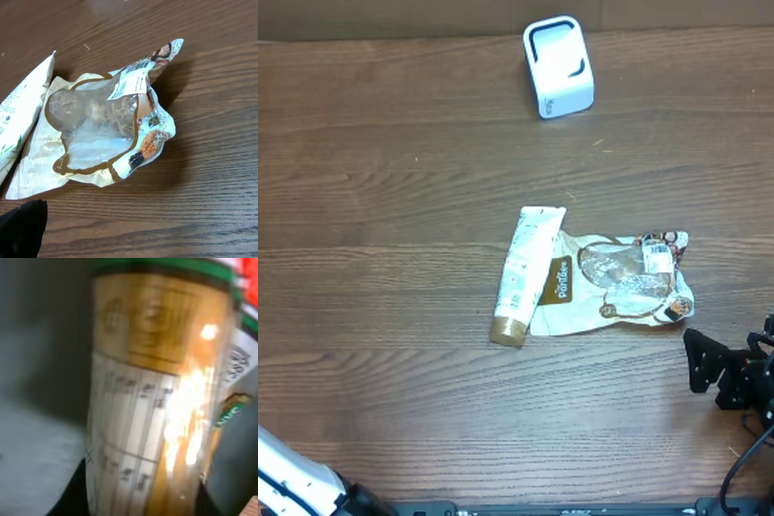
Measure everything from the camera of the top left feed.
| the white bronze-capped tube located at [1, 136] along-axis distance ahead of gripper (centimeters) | 17.1 |
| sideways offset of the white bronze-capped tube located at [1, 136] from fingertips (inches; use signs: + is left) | +7.3 |
